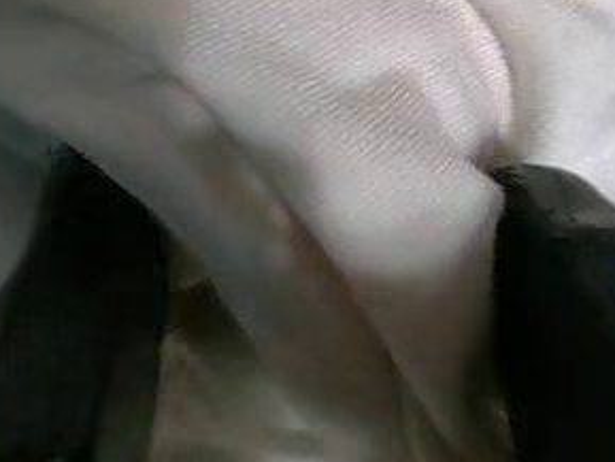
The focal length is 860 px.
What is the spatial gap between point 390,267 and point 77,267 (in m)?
0.027

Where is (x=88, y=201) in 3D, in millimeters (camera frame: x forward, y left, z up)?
(73, 19, 3)

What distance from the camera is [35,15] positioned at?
7.3 cm

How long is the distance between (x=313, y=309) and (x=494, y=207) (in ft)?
0.065

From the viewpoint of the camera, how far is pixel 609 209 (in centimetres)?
8.1

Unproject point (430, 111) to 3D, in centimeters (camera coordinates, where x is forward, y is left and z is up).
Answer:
(8.0, -1.1, 1.1)

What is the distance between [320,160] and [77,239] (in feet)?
0.069

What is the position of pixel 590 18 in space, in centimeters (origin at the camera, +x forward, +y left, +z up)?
(9.7, -3.2, 2.4)

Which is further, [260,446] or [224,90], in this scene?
[260,446]

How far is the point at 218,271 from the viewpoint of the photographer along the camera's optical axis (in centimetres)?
7.7

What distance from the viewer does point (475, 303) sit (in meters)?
0.082

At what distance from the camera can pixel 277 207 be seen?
2.96 inches

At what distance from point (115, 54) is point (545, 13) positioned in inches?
1.86

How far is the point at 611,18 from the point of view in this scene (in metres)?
0.098

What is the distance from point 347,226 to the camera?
0.075m

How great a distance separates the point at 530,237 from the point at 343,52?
0.023 meters

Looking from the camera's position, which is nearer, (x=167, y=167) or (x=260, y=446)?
(x=167, y=167)

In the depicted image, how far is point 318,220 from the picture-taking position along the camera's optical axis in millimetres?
75

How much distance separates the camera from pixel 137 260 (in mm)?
70
